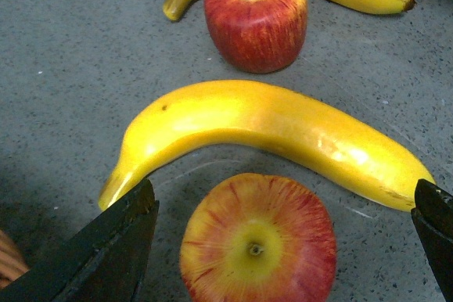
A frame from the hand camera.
Query: To point the jaws dead-on at the apple near <258, 243>, how much should they move horizontally and vertically in the gripper frame? Measure in centimeters. Answer in JSON. Positive means right and up.
Result: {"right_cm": -0.6, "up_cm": -3.7}
Query: How far does the hand need to go straight ahead to be even with the apple near <258, 243>? Measure in centimeters. Answer in JSON.
Result: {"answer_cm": 0.6}
